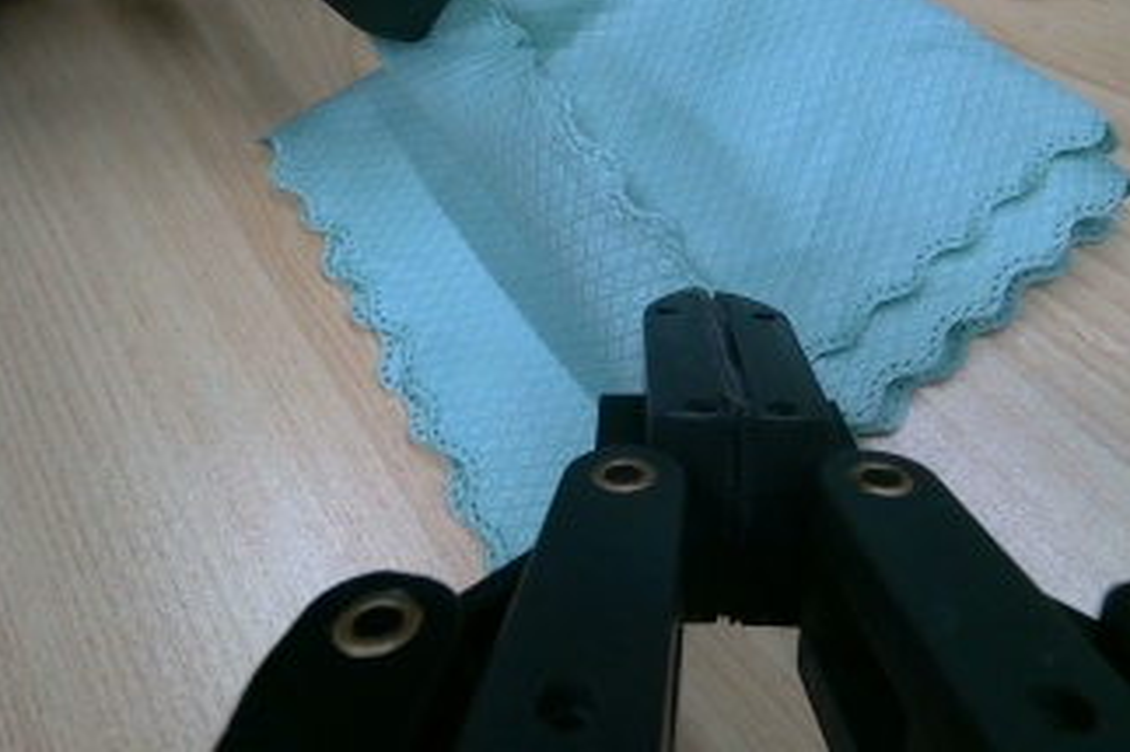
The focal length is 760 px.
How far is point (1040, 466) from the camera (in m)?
0.118
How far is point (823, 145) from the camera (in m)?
0.141
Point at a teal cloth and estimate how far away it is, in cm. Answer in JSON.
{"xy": [687, 110], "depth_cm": 15.4}
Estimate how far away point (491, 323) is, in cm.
12.8
